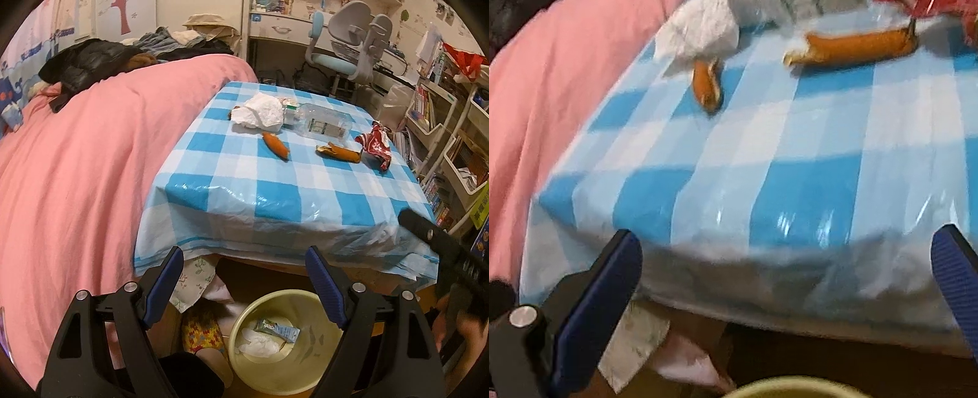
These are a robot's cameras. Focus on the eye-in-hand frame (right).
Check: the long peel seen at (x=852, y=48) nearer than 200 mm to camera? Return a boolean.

false

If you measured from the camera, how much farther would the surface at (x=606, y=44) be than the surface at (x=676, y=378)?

75 mm

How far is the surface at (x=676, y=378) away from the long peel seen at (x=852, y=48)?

355 mm

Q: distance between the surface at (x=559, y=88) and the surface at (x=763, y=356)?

433 mm

